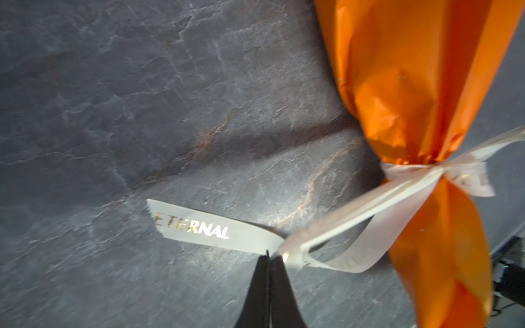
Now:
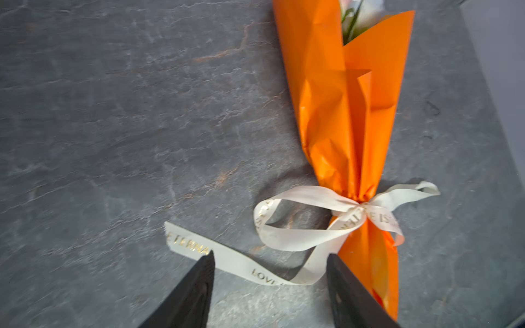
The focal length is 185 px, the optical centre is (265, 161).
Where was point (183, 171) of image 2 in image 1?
[130, 139]
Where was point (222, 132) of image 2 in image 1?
[190, 57]
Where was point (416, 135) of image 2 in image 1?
hidden
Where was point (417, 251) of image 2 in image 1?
hidden
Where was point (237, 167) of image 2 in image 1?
[226, 121]
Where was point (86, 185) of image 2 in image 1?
out of view
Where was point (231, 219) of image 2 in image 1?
[228, 202]
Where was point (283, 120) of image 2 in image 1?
[296, 25]
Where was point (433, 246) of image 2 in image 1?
hidden
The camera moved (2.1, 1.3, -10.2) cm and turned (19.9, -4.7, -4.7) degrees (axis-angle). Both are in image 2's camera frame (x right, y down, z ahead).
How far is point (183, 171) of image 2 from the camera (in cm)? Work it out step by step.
Match in image 1: (130, 139)
Lens distortion: small
Corrected for the turn = (130, 139) rotated by (-19.9, 4.7, 4.7) degrees = (150, 193)
Shift in x = 150 − 183 = -33 px
Pixels from centre = 150 − 265 = -115 px
Depth = (focal length × move right − pixels from centre × move ahead) / shift = (185 × 2.1 − (-115) × (-10.2)) / (-33) = (388.5 − 1173) / (-33) = -784.5 / (-33) = 23.8 cm
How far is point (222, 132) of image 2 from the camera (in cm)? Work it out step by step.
Match in image 1: (190, 57)
Lens distortion: small, but non-square pixels can throw off triangulation
Depth by eye ≈ 26.3 cm
